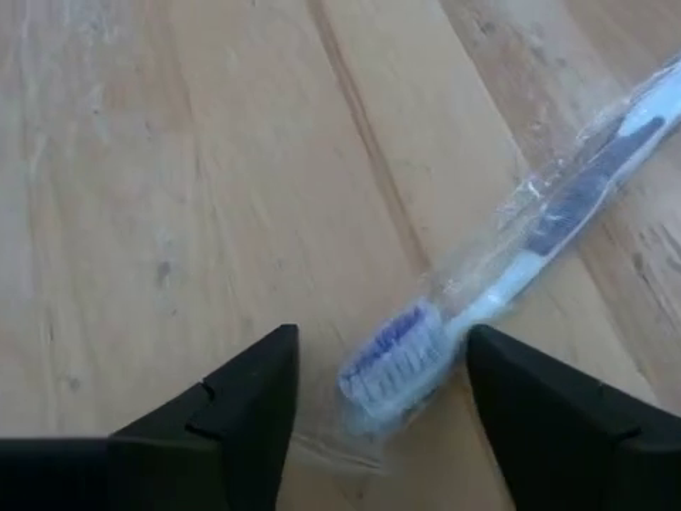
### How far is it from the fingertips to the wrapped toothbrush @ (548, 242)? Answer in centimeters. Just the number.
4.8

